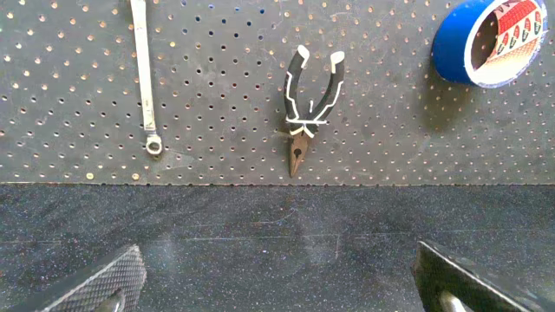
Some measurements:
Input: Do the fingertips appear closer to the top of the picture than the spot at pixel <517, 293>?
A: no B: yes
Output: B
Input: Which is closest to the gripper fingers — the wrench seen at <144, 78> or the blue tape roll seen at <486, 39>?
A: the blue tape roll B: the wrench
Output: B
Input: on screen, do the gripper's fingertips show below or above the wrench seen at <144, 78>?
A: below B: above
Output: A
